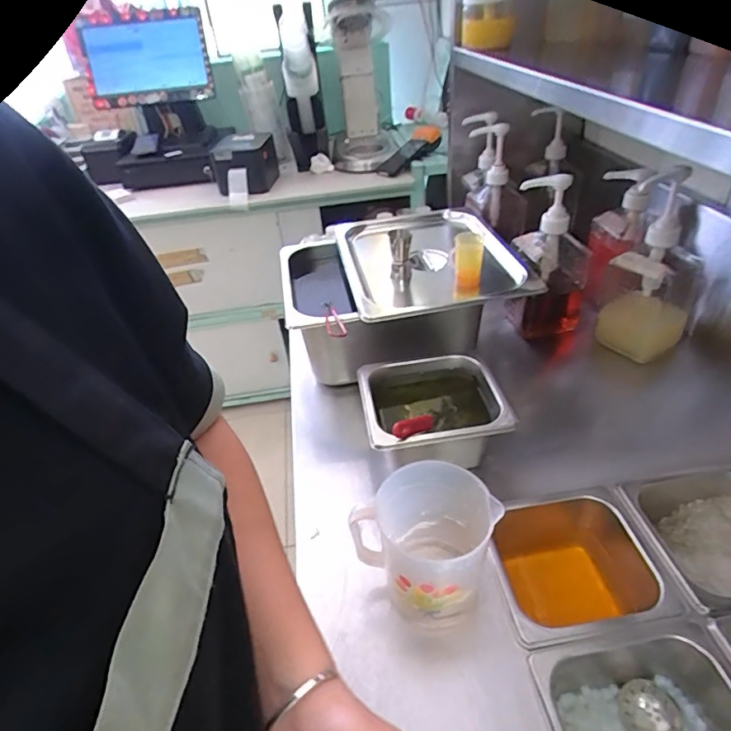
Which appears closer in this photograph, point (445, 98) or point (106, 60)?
point (106, 60)

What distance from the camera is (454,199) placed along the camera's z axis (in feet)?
3.518

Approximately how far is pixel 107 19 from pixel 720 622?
1.825m

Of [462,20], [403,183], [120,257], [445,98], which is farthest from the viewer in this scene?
[445,98]

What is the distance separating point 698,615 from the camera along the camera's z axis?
18.39 inches

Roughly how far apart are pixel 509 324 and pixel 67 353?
79.8 cm

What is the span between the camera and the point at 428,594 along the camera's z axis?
0.440 meters

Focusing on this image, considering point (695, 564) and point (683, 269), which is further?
point (683, 269)

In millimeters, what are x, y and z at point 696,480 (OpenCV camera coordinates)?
(415, 144, 599)

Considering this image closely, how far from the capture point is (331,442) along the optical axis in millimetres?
824

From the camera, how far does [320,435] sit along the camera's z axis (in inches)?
32.45

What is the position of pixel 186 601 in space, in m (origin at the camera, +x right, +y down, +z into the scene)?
(-0.062, 0.081, 0.168)

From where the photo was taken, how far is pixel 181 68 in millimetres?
1351

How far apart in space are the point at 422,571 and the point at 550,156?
92.5 centimetres

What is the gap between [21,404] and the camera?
15.1 cm

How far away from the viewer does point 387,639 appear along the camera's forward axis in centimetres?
49.8

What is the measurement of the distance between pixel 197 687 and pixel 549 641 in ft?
1.337

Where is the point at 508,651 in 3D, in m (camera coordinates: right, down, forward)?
(0.138, 0.274, 0.464)

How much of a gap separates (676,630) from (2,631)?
0.547m

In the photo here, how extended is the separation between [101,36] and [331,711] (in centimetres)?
169.1

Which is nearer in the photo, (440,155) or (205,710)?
(205,710)

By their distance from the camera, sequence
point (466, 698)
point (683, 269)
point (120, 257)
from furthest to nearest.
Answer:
1. point (683, 269)
2. point (466, 698)
3. point (120, 257)

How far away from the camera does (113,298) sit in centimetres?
21.3
